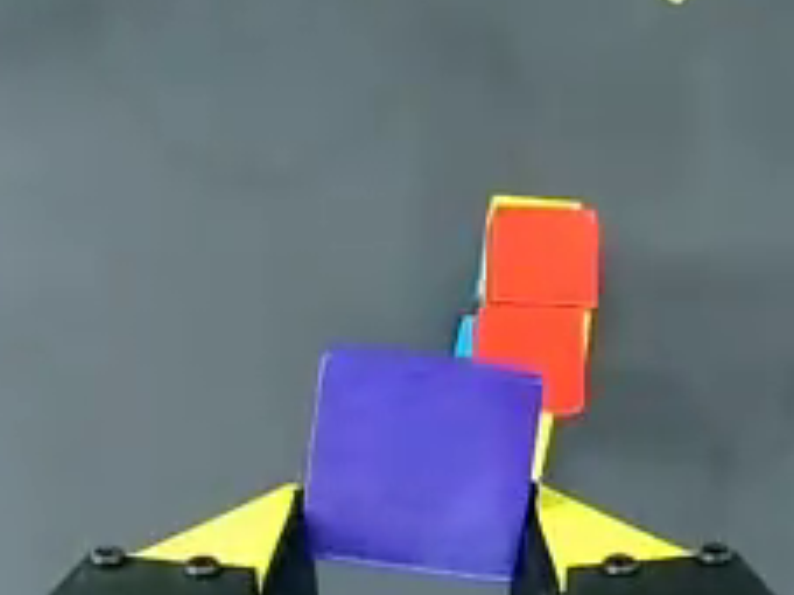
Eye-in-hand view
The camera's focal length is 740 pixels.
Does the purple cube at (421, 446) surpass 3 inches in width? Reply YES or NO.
NO

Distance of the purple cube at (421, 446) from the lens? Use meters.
0.093 meters

